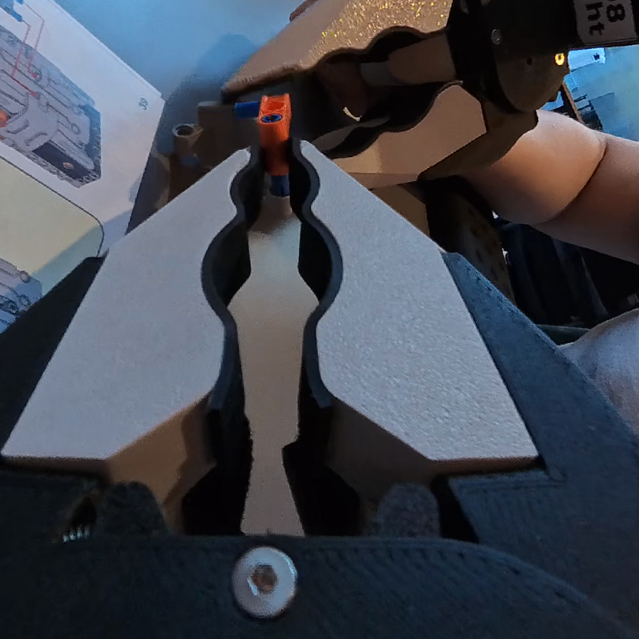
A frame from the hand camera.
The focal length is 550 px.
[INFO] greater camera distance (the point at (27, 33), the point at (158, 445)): point at (27, 33)
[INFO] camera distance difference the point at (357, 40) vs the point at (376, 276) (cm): 7.5
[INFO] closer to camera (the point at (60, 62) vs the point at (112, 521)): point at (112, 521)
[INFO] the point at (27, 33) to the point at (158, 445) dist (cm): 12.0
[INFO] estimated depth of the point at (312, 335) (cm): 8.3
